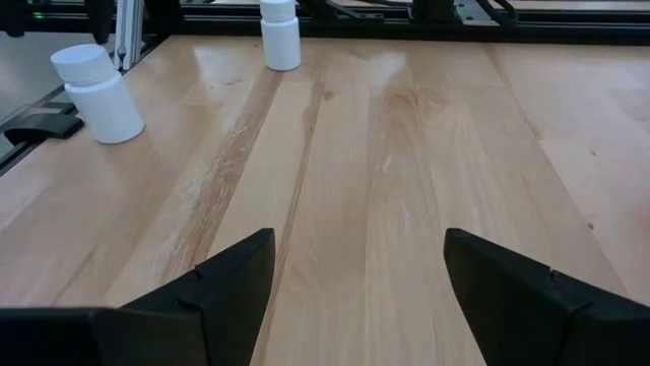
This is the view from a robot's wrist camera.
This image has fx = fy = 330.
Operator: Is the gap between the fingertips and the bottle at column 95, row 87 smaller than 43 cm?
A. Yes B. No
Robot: A.
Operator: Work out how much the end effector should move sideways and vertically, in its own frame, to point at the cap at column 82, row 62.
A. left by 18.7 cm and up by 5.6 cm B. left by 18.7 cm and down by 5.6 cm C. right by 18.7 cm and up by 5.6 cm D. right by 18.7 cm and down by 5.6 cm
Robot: A.
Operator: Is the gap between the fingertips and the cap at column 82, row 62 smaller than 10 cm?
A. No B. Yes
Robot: A.
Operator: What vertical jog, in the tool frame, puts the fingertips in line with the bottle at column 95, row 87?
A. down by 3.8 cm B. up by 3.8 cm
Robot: B.
